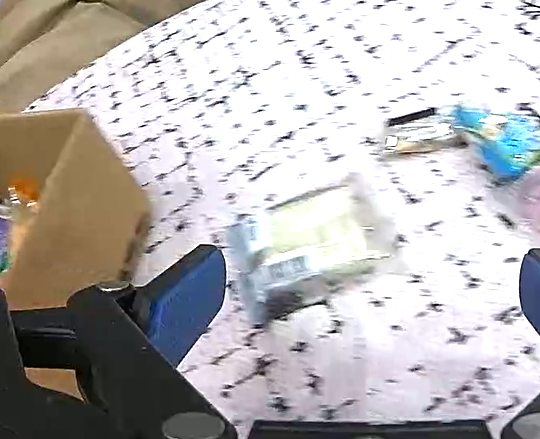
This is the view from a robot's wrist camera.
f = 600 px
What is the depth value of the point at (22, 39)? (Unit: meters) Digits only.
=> 0.853
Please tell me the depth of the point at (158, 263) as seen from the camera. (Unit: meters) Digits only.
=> 0.365
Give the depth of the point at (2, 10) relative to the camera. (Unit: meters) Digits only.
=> 1.029
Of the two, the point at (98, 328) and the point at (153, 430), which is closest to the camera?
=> point at (153, 430)
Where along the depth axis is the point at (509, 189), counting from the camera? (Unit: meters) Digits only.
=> 0.268
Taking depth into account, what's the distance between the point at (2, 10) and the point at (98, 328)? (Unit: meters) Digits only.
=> 1.143
